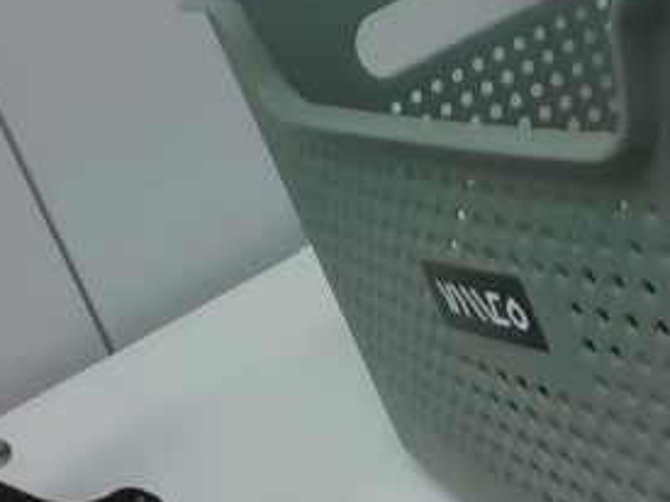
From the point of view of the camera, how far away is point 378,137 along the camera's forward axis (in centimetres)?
38.9

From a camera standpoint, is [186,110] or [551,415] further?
[186,110]

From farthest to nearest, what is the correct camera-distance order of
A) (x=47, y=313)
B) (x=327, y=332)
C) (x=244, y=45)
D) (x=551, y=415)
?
(x=47, y=313) > (x=327, y=332) > (x=244, y=45) > (x=551, y=415)

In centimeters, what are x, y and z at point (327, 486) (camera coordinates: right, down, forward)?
(-0.3, 9.1, 57.2)

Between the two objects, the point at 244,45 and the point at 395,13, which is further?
the point at 395,13

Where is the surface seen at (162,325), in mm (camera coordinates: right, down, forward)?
(-99, 43, 848)

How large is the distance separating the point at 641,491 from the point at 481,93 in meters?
0.25

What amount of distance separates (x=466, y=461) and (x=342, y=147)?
0.12 metres

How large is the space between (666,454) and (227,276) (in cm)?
52.6

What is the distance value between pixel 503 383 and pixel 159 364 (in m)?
0.38

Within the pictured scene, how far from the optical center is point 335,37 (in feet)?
1.80

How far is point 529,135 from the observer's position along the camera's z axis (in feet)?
1.09

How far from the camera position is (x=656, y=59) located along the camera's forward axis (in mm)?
274

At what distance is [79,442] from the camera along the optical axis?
2.341 ft

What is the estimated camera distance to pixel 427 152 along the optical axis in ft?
1.22

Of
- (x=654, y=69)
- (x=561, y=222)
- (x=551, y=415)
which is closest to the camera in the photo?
(x=654, y=69)

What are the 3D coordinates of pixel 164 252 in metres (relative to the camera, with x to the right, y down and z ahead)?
(-0.097, 0.001, 0.840)

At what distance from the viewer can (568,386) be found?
14.93 inches

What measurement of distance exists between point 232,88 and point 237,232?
8.4 cm

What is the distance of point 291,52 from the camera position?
1.757ft

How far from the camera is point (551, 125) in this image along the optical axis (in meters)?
0.60

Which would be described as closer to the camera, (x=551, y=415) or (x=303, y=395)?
(x=551, y=415)

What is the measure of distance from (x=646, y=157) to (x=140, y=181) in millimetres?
558
